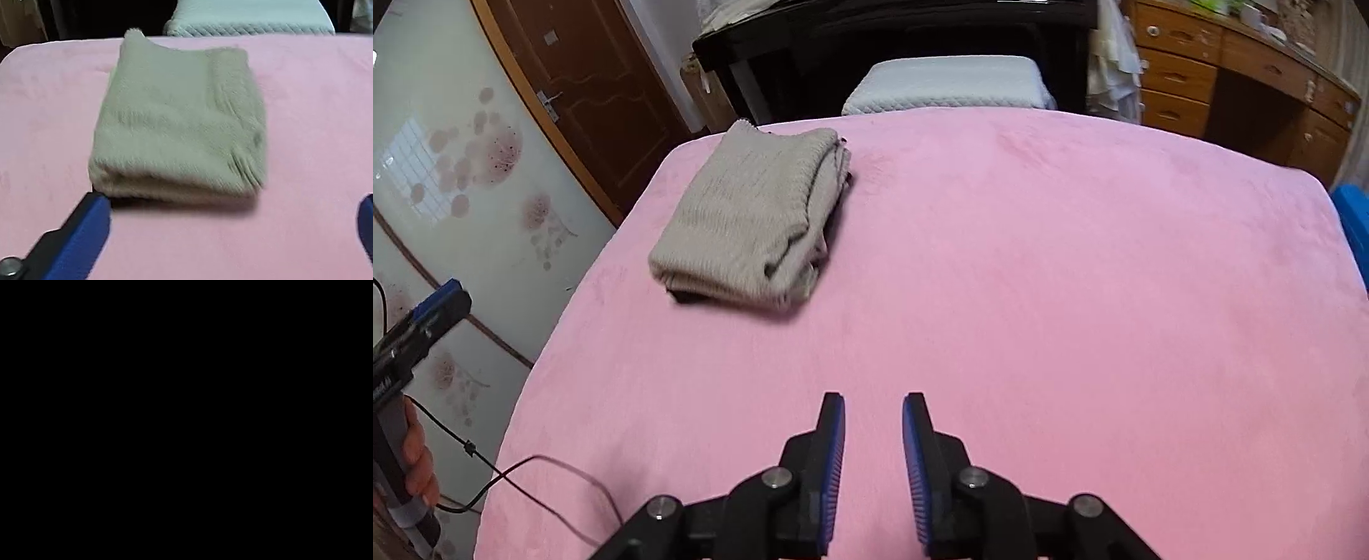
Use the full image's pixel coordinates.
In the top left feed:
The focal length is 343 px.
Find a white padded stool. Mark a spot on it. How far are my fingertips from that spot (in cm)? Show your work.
Where the fingertips would meet: at (229, 196), depth ~ 13.1 cm
White padded stool: at (247, 12), depth ~ 116.5 cm
Forward = object depth - fingertip depth = 116.5 - 13.1 = 103.4 cm
Right of the fingertips ~ 6.2 cm
Down from the fingertips ~ -36.3 cm
Total distance = sqrt(forward**2 + right**2 + down**2) = sqrt(103.4**2 + 6.2**2 + (-36.3)**2) = 109.8 cm
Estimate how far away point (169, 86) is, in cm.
59.2
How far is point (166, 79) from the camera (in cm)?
59.9
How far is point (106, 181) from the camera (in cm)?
45.7
